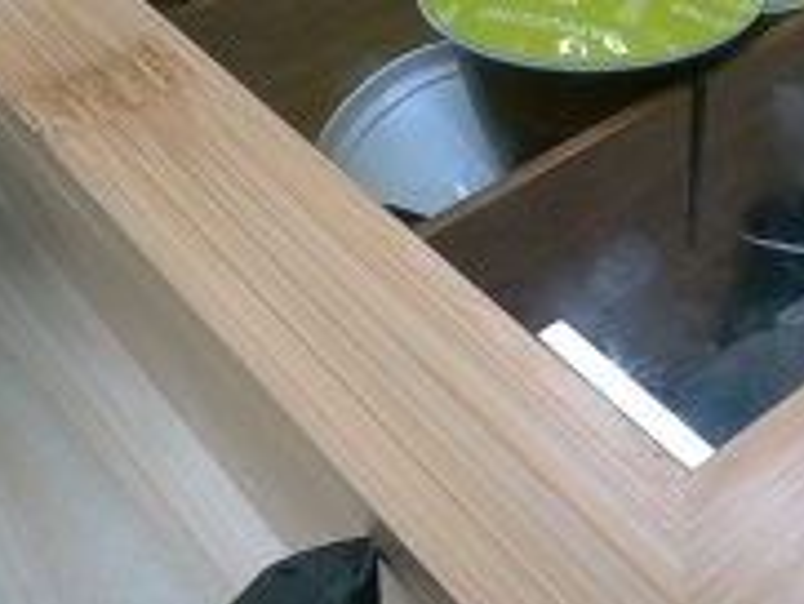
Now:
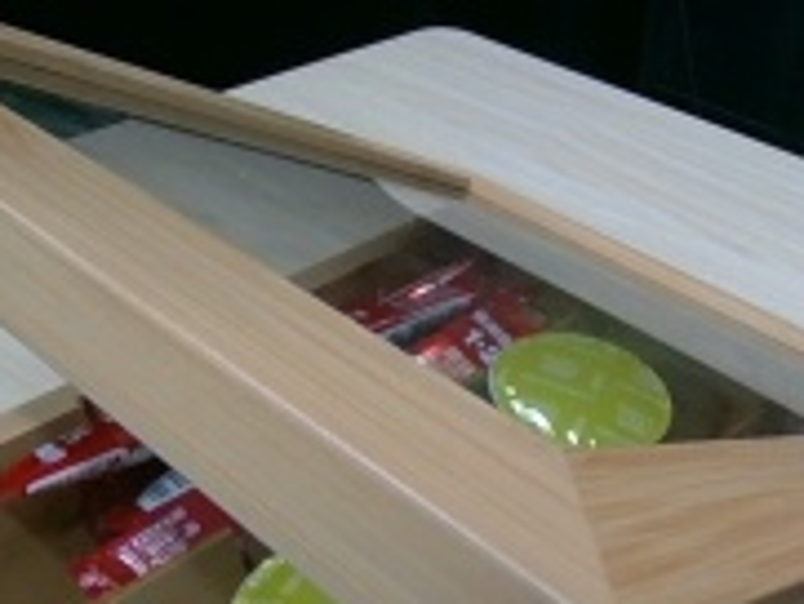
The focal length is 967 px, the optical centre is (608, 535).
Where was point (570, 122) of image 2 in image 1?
out of view
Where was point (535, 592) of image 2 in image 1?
moved
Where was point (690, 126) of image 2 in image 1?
out of view
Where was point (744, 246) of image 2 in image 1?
out of view
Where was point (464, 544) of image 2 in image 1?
moved
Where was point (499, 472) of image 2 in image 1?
moved
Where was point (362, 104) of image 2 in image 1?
out of view
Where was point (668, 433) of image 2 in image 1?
out of view
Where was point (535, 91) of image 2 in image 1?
out of view
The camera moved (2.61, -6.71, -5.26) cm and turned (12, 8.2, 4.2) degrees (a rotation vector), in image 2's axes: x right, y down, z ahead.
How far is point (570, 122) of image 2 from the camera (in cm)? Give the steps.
Match in image 1: out of view, so can't triangulate
Depth by eye ≈ 57.9 cm
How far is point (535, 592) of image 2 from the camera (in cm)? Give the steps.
Match in image 1: it moved, so can't triangulate
Depth by eye ≈ 7.2 cm
